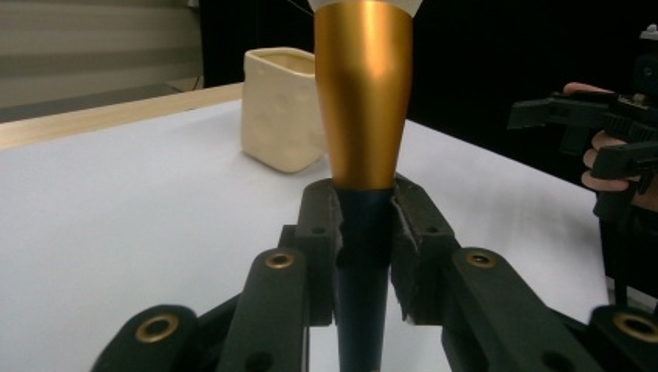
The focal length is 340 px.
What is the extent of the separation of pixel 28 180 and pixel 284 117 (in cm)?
21.6

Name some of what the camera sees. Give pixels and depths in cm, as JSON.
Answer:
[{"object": "ferrule", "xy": [362, 93], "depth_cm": 7.4}]

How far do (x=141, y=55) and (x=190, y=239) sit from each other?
153.1 cm

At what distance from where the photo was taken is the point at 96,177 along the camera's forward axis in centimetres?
29.0

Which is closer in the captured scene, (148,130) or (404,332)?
(404,332)

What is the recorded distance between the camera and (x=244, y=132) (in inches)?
13.73

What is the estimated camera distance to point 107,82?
1.398 meters

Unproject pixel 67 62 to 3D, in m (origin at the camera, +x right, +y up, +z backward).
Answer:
(-0.978, 0.462, -1.251)

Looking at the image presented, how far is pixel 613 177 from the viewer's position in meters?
0.218

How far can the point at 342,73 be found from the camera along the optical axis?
7.4cm

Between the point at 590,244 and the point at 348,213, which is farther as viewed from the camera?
the point at 590,244

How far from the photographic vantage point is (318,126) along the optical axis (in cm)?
34.0

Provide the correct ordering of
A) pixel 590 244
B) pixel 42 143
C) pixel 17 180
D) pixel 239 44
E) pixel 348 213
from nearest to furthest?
pixel 348 213 < pixel 17 180 < pixel 42 143 < pixel 590 244 < pixel 239 44

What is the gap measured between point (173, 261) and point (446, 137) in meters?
0.443

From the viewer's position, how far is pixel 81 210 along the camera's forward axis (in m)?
0.256

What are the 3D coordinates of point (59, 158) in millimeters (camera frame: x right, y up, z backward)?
(-243, 24, -301)

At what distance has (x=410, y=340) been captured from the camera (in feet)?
0.714

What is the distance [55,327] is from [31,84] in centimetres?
143.3
